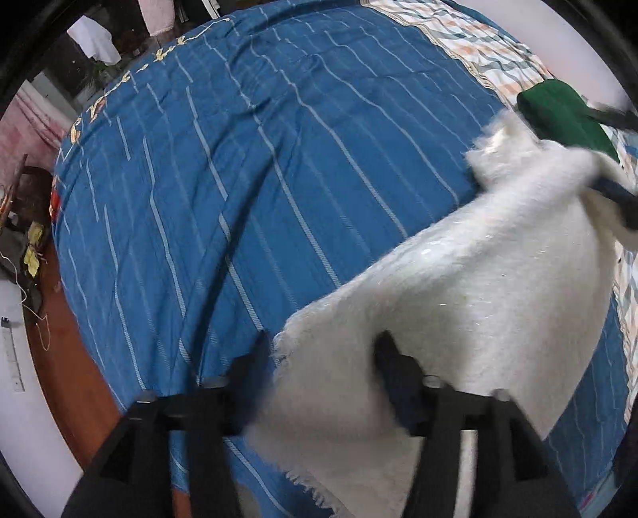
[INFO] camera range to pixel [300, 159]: 19.4 cm
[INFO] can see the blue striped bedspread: yes
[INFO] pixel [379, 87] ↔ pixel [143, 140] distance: 28.4 cm
